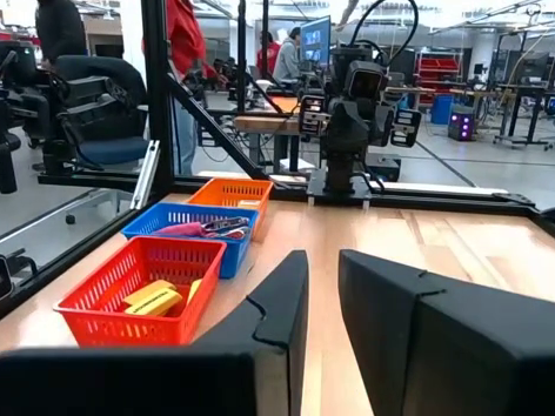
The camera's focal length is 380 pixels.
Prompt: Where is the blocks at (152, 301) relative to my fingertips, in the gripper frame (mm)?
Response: Left 149mm, then down 170mm, then forward 225mm.

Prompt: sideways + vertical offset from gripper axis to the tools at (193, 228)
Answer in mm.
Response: Left 137mm, then down 149mm.

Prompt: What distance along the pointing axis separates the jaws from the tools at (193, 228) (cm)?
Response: Around 35.4cm.

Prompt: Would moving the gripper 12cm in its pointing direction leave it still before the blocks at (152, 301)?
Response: Yes.

